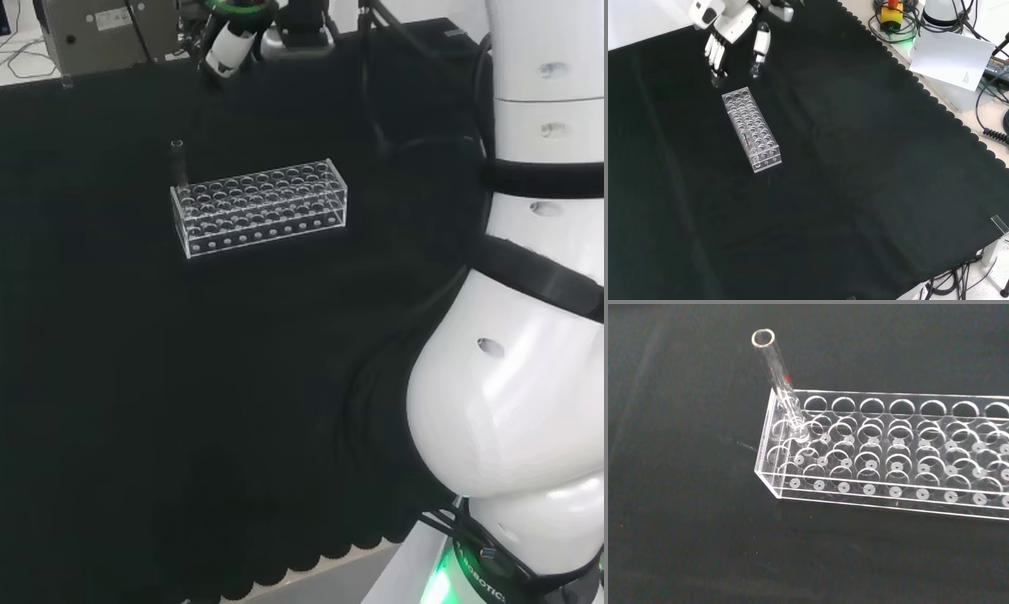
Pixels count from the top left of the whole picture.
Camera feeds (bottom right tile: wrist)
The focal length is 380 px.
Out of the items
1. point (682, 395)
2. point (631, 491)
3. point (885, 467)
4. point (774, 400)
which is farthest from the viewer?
point (682, 395)

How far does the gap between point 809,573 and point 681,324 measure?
354 mm

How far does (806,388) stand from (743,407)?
0.075m

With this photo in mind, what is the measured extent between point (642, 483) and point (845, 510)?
21.7cm

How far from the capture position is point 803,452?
383 millimetres

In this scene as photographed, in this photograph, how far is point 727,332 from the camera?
1.568 ft

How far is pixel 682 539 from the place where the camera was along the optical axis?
1.232 ft

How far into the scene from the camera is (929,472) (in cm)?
35.3

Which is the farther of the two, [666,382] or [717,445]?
[666,382]

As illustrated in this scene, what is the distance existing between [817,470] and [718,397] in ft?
0.503

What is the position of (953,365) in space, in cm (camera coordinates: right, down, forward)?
(15.1, -9.4, 40.5)

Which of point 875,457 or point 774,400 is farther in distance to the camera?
point 875,457

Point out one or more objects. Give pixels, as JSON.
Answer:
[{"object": "clear plastic rack", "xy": [890, 457]}, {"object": "clear test tube", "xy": [778, 375]}]

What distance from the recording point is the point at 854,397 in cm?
32.5

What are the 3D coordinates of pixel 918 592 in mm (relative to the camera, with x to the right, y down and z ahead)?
(91, 115, 321)

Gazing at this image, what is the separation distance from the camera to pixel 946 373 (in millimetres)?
403

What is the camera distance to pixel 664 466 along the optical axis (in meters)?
0.413

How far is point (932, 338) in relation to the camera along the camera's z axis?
16.68 inches
